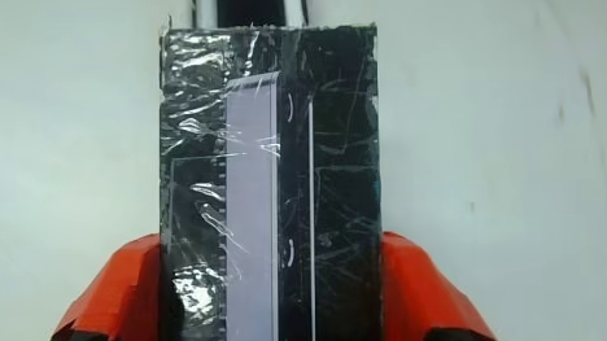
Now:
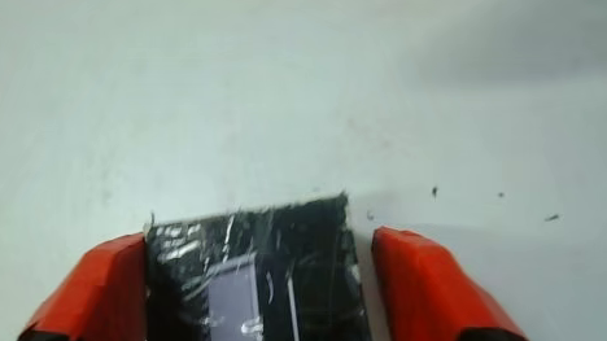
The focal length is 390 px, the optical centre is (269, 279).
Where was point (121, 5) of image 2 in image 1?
out of view
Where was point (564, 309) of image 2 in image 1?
[391, 21]
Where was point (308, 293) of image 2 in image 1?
moved
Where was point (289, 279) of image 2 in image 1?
moved
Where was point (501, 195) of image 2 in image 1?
out of view
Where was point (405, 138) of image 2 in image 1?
out of view
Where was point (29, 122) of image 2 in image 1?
out of view
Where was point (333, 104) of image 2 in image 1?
out of view
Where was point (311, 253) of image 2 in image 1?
moved
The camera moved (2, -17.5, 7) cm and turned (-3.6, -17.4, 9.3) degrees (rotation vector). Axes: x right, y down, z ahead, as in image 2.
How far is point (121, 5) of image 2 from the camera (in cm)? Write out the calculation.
In image 1: out of view, so can't triangulate
Estimated depth ≈ 15.9 cm
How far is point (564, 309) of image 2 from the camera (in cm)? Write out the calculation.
In image 1: (391, 21)
Lens distortion: small
Without the rotation = (391, 21) rotated by (3.6, 17.4, -9.3) degrees = (492, -88)
Shift in y = -88 − 309 = -397 px
Pixels from centre = -88 − 279 = -367 px
Depth = (focal length × move down − pixels from centre × move ahead) / shift = (390 × (-17.5) − (-367) × 7) / (-397) = (-6825 − (-2569)) / (-397) = -4256 / (-397) = 10.7 cm
